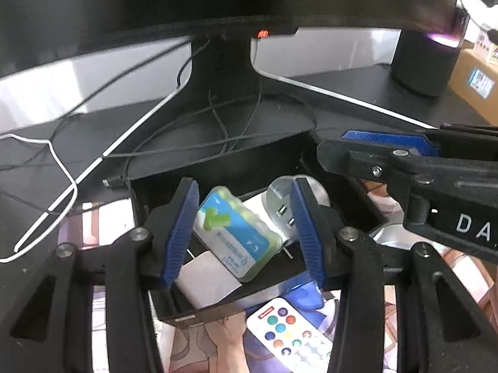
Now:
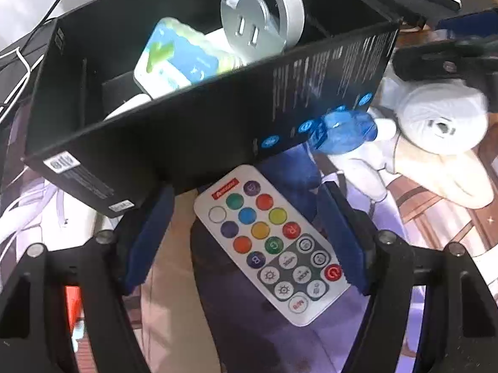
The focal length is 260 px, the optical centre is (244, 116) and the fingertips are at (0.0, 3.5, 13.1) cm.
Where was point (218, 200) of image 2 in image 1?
[262, 319]
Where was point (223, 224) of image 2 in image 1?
[265, 333]
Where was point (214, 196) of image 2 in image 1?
[259, 317]
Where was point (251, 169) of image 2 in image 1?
[282, 300]
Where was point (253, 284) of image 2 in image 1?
[284, 364]
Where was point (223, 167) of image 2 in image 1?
[264, 301]
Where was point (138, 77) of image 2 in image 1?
[196, 230]
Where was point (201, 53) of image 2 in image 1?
[254, 231]
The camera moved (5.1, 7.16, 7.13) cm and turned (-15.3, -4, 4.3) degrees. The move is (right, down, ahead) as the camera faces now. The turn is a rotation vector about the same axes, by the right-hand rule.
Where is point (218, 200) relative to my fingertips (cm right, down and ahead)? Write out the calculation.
Match in image 1: (262, 319)
Lens distortion: too large to triangulate
Estimated depth: about 12.8 cm
Right of the camera: about -1.4 cm
Down from the camera: about 4.3 cm
From the fingertips = (right, down, depth) - fingertips = (-1.4, 4.3, 12.8) - (0.0, 3.5, 13.1) = (-1.4, 0.8, -0.3) cm
Between the fingers? yes
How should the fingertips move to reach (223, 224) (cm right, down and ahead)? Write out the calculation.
Match in image 1: (265, 333)
Lens distortion: too large to triangulate
Estimated depth: about 12.0 cm
Right of the camera: about -1.1 cm
Down from the camera: about 5.3 cm
From the fingertips = (right, down, depth) - fingertips = (-1.1, 5.3, 12.0) - (0.0, 3.5, 13.1) = (-1.1, 1.8, -1.1) cm
Between the fingers? maybe
